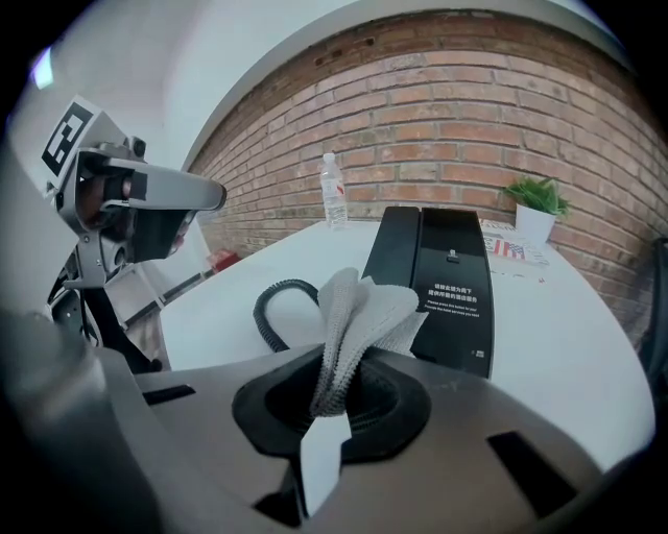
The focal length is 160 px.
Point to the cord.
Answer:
(262,310)

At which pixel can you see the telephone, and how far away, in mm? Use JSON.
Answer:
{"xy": [449, 283], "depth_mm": 119}

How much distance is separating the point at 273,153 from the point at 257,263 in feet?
1.93

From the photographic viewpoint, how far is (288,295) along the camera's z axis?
0.743 feet

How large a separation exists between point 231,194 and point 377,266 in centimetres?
125.9

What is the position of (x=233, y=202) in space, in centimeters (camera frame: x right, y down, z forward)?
(-75.5, -46.5, 100.6)

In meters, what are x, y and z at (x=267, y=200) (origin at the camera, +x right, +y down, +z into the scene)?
(-0.368, -0.354, 0.788)

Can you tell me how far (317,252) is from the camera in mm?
360

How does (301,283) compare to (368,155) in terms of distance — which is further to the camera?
(368,155)

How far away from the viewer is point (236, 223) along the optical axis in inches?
43.74

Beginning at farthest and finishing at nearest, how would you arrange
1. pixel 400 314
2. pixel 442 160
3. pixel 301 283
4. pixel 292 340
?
pixel 442 160, pixel 301 283, pixel 292 340, pixel 400 314

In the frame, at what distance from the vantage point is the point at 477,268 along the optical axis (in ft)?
0.38

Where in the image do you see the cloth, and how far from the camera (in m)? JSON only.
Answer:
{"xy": [360, 307], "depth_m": 0.111}

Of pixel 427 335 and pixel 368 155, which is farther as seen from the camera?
pixel 368 155

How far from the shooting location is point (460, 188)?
0.34 meters

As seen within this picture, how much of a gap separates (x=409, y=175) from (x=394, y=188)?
61 mm

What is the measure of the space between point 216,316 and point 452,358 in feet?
0.95

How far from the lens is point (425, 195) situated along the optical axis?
0.41m

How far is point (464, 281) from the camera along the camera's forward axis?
11.4cm

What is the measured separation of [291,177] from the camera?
2.082 ft
